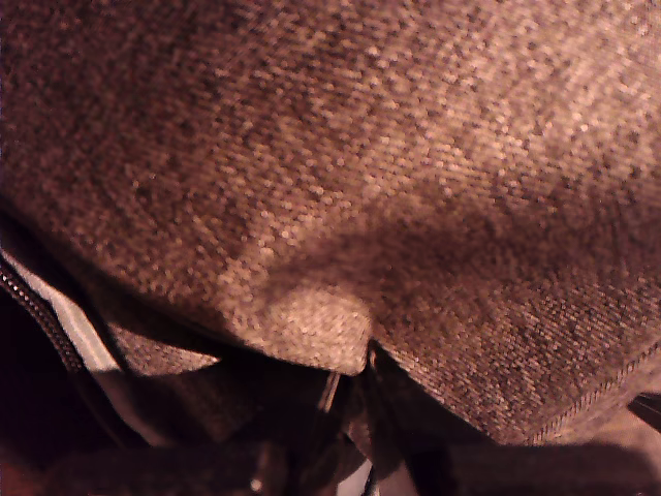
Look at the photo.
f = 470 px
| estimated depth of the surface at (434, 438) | 78 mm |
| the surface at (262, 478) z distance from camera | 55 mm |
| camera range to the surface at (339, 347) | 112 mm |
